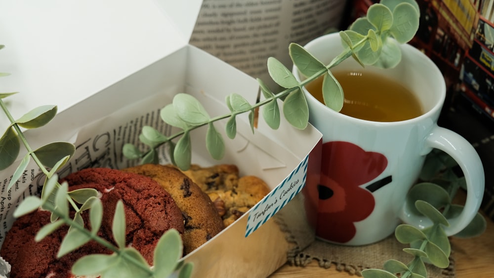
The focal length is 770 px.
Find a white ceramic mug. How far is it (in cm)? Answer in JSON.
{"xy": [383, 154], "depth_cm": 41.6}
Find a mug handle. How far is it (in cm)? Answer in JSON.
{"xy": [469, 171], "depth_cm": 41.5}
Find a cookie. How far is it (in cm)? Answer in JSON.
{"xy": [186, 202], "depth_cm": 41.9}
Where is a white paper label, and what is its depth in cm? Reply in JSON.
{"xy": [277, 197], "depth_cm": 39.9}
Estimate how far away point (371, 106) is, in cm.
45.1
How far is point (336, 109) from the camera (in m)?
0.41
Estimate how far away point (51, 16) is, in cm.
45.5
